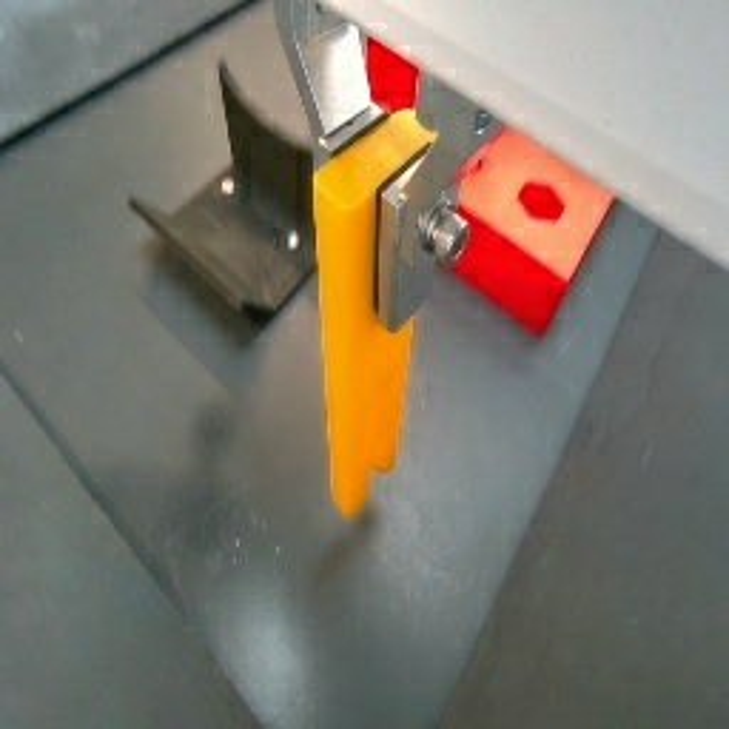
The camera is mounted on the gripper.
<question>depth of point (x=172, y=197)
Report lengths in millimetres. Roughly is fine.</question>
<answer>386 millimeters</answer>
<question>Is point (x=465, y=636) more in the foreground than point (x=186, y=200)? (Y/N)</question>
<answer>Y</answer>
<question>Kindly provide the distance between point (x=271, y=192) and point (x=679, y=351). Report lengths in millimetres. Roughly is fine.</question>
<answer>314 millimeters</answer>
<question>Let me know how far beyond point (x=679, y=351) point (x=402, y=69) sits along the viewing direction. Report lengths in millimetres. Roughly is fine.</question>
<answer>64 millimeters</answer>
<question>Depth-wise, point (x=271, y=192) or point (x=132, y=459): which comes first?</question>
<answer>Point (x=132, y=459)</answer>
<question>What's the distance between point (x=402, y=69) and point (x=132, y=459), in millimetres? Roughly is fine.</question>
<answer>289 millimeters</answer>
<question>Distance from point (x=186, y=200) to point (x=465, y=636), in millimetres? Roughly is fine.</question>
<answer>334 millimeters</answer>
